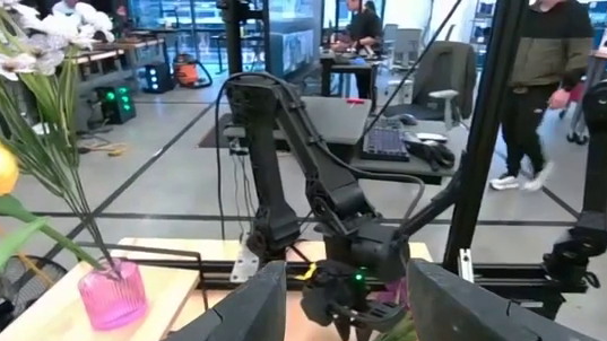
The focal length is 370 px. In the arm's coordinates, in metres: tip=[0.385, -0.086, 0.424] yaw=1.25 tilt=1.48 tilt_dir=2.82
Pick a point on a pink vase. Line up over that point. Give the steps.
Pink vase: pixel (113, 296)
Spot straight below the gripper: below the picture
Error right in the picture ≈ -0.245 m
Error up in the picture ≈ 0.263 m
Picture right, in the arm's axes = (cos(yaw), sin(yaw)) = (cos(1.25), sin(1.25)) = (0.315, 0.949)
Picture up, in the arm's axes = (-sin(yaw), cos(yaw)) = (-0.949, 0.315)
Move = error right × picture right + error up × picture up = -0.245 × (0.315, 0.949) + 0.263 × (-0.949, 0.315) = (-0.327, -0.150) m
Goal = tip + move = (0.385, -0.086) + (-0.327, -0.150) = (0.058, -0.236) m
Distance to move = √((-0.327)² + (-0.150)²) = 0.360 m
Lined up to begin with (within 0.02 m)? 0.360 ≥ 0.02, so no
